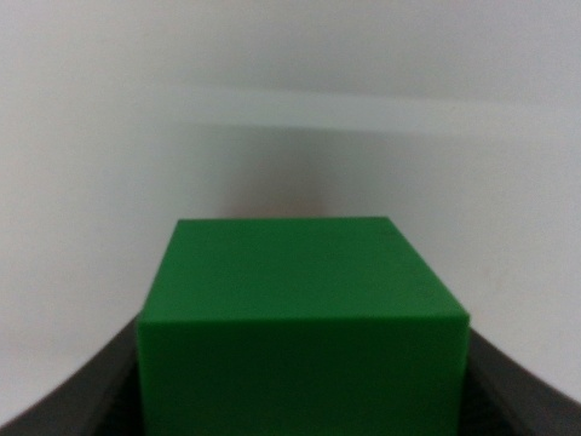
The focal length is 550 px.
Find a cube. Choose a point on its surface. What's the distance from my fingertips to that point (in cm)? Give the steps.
Where the fingertips would meet: at (295, 368), depth ≈ 11.9 cm
Cube: at (304, 321), depth ≈ 9.2 cm
Ahead = object depth - fingertip depth = 9.2 - 11.9 = -2.7 cm
Right of the fingertips ≈ 0.0 cm
Down from the fingertips ≈ -1.5 cm
Straight-line distance = √(ahead² + right² + down²) = √((-2.7)² + 0.0² + (-1.5)²) = 3.1 cm
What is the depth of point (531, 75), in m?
0.221
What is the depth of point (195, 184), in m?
0.220
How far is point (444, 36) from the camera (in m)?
0.219
